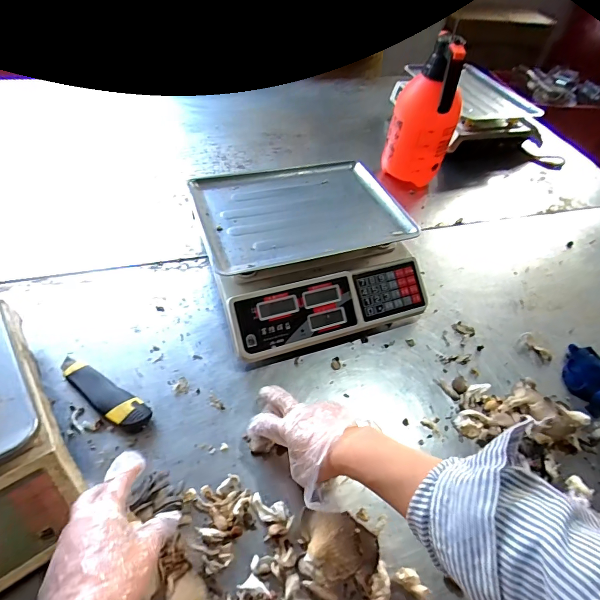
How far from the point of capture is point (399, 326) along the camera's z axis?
623 millimetres

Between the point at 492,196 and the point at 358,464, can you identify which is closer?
the point at 358,464

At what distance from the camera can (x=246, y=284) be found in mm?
557

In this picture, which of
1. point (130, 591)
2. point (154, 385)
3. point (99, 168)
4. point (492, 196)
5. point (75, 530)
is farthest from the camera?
point (492, 196)

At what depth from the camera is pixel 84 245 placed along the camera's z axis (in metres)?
0.731

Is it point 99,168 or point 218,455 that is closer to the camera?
point 218,455

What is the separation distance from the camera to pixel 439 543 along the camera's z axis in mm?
274

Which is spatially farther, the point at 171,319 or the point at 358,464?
the point at 171,319

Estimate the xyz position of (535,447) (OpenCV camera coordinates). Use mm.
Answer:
(308, 193, 490)

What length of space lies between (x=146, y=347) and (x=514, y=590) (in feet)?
1.626

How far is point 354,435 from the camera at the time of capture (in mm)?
359

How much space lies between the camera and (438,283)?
0.698 meters

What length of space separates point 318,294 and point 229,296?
13.4cm

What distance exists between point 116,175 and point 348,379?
700mm

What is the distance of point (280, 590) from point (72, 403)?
0.341 metres

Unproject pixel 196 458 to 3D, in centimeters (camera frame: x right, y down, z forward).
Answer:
(-12.8, 19.6, 46.2)

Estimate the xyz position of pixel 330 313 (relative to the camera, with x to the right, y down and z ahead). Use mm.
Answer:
(47, 20, 572)

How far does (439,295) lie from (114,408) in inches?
21.50

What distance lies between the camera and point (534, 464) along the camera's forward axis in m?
0.489

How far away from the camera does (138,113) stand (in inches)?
40.25

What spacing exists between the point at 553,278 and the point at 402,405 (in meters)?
0.440

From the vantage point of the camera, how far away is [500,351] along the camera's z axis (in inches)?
24.14

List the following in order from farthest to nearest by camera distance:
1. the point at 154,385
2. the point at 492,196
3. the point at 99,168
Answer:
the point at 492,196 → the point at 99,168 → the point at 154,385
